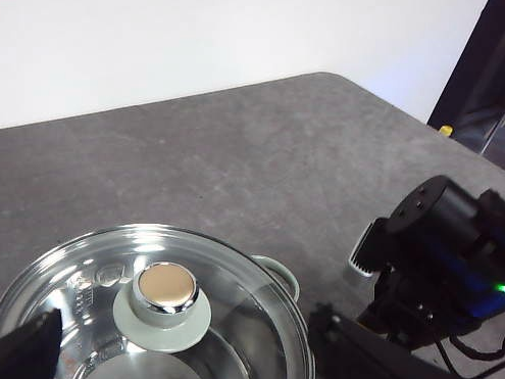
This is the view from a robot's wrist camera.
left/right shift for the lid - Left: 2 mm
fingers to the lid forward along the tool axis - 265 mm
the lid vertical alignment error from the tool axis, hand camera - Down: 220 mm
